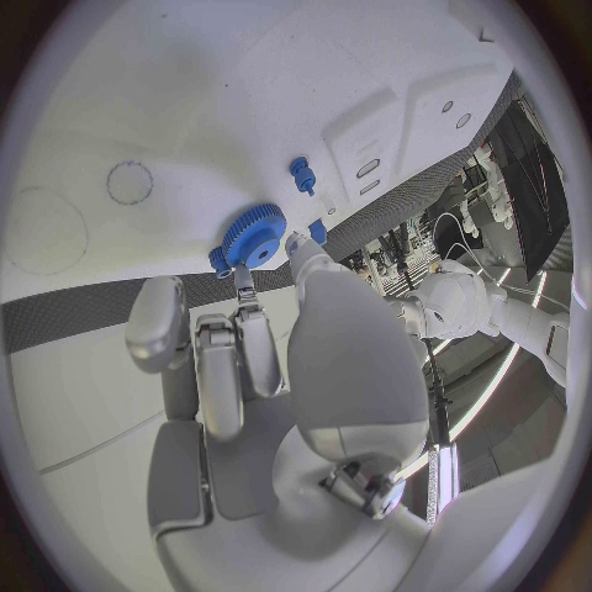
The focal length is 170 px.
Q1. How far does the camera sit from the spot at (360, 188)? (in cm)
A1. It's roughly 15.6 centimeters from the lens.

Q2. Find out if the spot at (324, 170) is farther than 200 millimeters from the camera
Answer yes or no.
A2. no

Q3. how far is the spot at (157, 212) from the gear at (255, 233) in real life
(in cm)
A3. Straight line: 7.8 centimeters.

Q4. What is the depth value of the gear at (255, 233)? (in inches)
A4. Depth: 5.4 inches.

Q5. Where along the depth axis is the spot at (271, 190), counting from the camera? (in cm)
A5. Estimated at 12.0 centimeters.

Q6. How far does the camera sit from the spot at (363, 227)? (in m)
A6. Looks like 0.358 meters.

